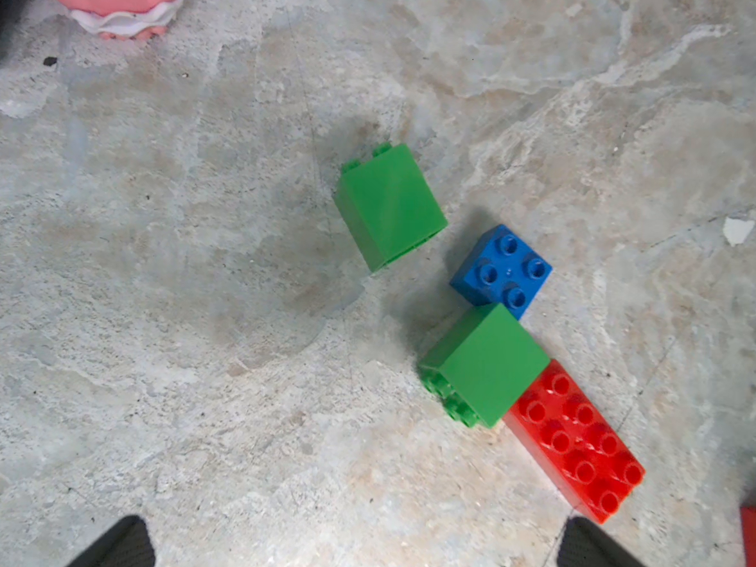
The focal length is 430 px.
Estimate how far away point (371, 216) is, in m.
0.179
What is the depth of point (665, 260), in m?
0.228
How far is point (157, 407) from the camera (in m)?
0.188
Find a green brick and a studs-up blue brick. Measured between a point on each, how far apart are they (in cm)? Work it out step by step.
Green brick: pixel (480, 368), depth ≈ 17.8 cm
Studs-up blue brick: pixel (501, 275), depth ≈ 19.6 cm
Difference across the image ≈ 3.9 cm
Depth difference = 19.6 - 17.8 = 1.8 cm
Total distance = √(difference across the image² + depth difference²) = √(3.9² + 1.8²) = 4.3 cm
